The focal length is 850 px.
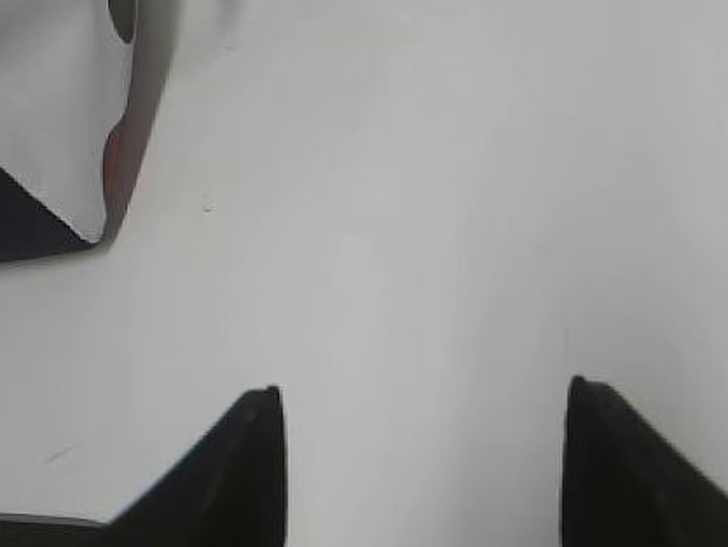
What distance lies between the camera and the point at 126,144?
0.433m

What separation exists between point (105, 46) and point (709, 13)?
29.2cm

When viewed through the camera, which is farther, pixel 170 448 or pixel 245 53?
pixel 245 53

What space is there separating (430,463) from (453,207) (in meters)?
0.119

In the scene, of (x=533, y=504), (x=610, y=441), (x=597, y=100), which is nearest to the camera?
(x=610, y=441)

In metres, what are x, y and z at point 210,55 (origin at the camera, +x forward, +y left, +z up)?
(0.452, 0.079, 0.113)

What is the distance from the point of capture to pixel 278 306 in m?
0.379

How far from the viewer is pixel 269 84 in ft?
1.439

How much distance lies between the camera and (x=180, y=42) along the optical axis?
459mm

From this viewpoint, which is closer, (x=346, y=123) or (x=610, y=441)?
(x=610, y=441)

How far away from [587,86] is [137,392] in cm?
25.2

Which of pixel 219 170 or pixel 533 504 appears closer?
pixel 533 504

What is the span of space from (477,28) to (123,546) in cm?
39.5

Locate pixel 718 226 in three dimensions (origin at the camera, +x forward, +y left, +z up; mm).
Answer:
(368, -156, 21)

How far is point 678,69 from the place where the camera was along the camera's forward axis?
40.9 cm

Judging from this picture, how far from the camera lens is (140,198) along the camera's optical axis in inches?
16.40

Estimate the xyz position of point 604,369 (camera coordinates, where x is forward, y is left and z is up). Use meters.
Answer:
(0.345, -0.099, -0.039)

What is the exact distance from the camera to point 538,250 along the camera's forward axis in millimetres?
374

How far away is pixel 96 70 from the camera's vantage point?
1.271 ft

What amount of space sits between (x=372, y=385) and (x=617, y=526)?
26.5cm

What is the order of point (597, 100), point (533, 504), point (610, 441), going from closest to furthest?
1. point (610, 441)
2. point (533, 504)
3. point (597, 100)

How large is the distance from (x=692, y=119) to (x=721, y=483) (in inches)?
6.75

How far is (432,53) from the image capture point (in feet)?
1.426
